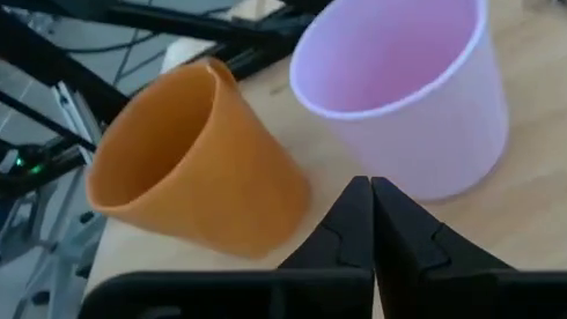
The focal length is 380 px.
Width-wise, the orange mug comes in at 7.7 cm.
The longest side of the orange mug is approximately 10.9 cm.
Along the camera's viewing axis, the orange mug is 16.3 cm out.
